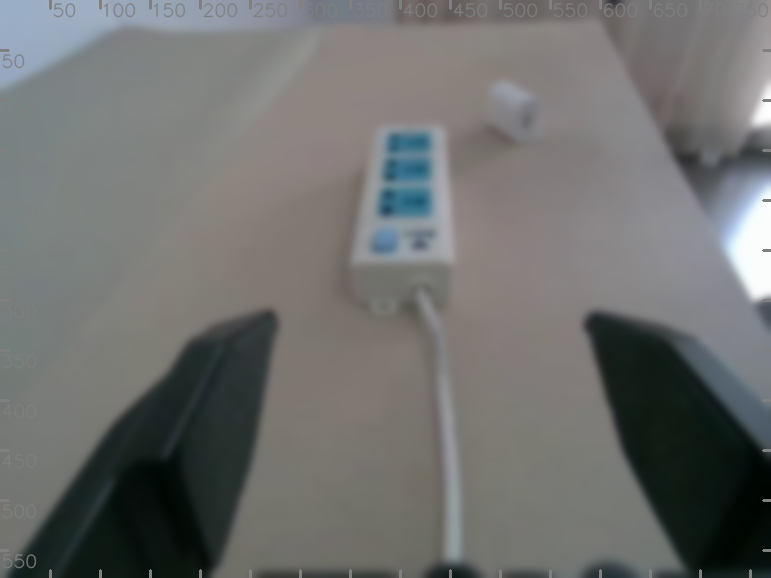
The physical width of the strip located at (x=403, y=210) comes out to 5.4 cm.
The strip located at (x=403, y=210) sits 28.1 cm from the camera.
